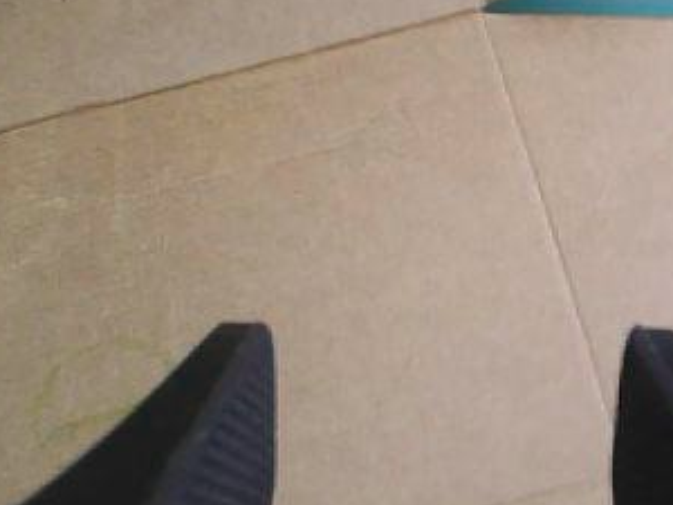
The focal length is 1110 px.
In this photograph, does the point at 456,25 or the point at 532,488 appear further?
the point at 456,25

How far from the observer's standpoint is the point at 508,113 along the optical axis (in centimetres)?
44.6

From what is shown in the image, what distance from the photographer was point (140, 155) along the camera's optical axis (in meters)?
0.445

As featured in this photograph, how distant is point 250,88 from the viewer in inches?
17.89

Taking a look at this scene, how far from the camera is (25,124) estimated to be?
17.90 inches

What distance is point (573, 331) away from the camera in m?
0.405

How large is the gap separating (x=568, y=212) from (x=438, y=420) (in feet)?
0.320

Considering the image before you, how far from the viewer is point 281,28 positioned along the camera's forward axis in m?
0.462

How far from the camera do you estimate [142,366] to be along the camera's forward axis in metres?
0.409

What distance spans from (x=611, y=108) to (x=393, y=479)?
17.6 cm

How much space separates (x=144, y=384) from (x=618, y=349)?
0.169 meters

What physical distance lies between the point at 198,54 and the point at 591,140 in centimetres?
16.6

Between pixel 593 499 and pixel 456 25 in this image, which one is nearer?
pixel 593 499

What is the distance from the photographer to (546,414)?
15.42 inches

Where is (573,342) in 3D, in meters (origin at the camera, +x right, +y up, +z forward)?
(0.086, -0.033, 0.403)

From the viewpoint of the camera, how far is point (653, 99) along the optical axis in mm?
449

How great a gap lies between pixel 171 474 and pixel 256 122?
36.4 centimetres

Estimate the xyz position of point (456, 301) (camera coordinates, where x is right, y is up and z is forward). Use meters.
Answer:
(0.044, -0.018, 0.410)

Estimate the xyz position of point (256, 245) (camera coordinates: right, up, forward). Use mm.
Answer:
(-30, 3, 425)

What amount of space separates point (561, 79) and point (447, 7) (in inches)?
2.27
